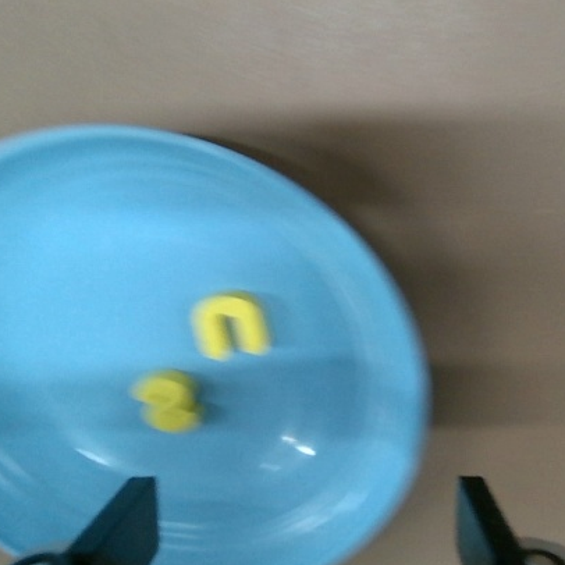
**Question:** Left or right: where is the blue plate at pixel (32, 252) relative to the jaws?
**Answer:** Left, that's it.

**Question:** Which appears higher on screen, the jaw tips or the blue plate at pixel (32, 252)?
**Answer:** In the photo, the blue plate at pixel (32, 252) appears higher than the jaw tips.

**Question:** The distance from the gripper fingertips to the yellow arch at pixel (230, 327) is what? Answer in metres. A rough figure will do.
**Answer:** About 0.07 m straight-line.

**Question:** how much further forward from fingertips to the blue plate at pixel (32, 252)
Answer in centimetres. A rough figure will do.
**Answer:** Approximately 3 cm.

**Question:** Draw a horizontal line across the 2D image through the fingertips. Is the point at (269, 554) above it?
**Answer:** No.

